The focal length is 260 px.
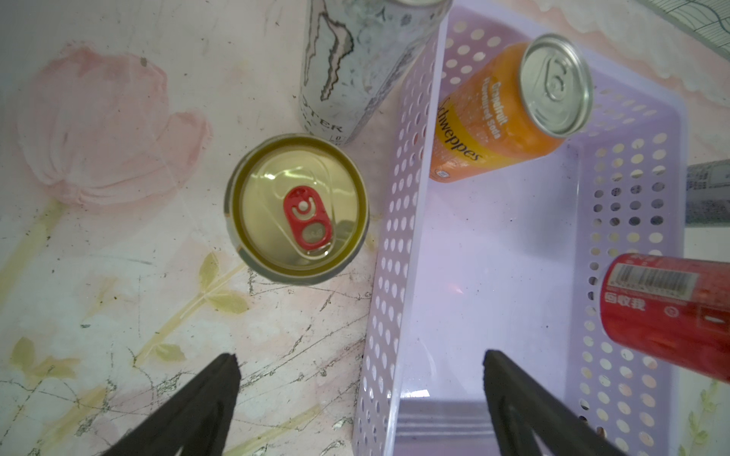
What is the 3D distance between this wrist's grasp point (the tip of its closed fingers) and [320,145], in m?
0.083

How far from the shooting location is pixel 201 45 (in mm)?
200

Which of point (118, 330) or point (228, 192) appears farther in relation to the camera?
point (118, 330)

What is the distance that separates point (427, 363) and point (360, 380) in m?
0.066

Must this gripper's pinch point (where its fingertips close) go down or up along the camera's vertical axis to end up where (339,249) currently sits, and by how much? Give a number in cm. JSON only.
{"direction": "up", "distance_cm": 4.0}

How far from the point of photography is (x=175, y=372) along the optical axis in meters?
0.186

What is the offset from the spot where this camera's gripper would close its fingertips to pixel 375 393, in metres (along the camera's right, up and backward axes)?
(0.010, -0.058, -0.077)

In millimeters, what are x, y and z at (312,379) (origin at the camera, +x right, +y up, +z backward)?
(-39, -122, -211)

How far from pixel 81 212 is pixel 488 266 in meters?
0.337

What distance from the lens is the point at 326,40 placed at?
4.35 inches

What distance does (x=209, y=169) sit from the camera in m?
0.198

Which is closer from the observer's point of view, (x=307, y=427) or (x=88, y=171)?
(x=88, y=171)

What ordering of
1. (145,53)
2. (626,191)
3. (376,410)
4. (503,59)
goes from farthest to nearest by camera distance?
(626,191) → (145,53) → (376,410) → (503,59)

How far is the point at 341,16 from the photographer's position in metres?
0.095

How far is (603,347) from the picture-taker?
255 mm

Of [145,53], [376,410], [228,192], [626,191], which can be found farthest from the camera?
[626,191]

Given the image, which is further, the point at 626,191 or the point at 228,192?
the point at 626,191

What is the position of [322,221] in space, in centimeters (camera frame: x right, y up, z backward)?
(-1.6, 0.0, -10.5)

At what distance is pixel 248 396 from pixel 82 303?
12.9cm

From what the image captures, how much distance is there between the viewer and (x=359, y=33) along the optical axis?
0.321 ft

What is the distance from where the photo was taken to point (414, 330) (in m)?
0.236

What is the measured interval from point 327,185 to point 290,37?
0.592 feet

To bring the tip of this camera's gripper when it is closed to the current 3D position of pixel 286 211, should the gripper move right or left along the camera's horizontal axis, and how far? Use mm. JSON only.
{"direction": "left", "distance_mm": 29}

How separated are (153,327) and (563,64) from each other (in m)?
0.309

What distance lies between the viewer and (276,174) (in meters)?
0.102

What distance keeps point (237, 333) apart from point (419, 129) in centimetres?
19.7

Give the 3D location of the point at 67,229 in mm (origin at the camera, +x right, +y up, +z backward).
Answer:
(-198, -5, -173)
